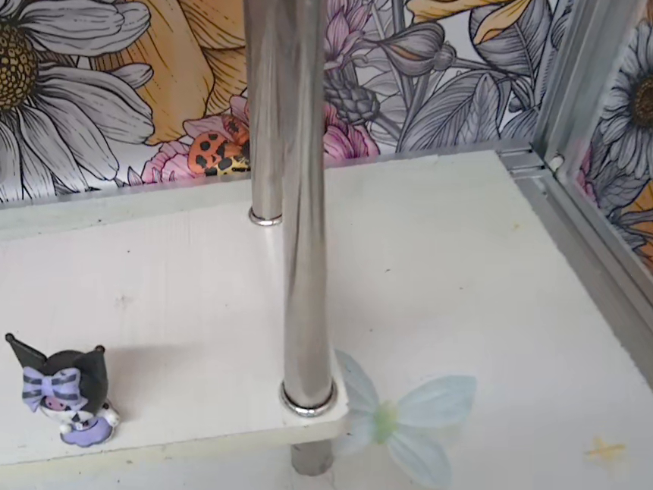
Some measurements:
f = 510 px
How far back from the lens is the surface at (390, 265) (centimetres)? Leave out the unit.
45.3

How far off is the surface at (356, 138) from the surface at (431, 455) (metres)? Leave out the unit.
0.362

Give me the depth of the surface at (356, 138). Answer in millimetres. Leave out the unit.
605

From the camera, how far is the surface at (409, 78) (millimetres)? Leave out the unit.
576

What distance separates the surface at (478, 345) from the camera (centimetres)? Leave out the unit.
39.3

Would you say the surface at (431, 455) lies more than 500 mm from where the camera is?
no

